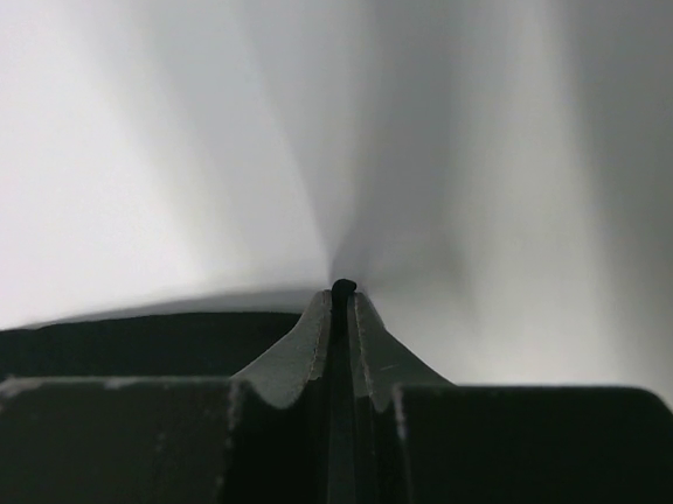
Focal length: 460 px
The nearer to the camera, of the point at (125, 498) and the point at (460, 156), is the point at (125, 498).
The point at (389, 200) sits 15.4 cm from the camera.
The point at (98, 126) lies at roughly 16.0 cm from the camera.
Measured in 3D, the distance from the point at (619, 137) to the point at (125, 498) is 15.8 cm.
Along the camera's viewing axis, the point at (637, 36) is 12.8 cm out.
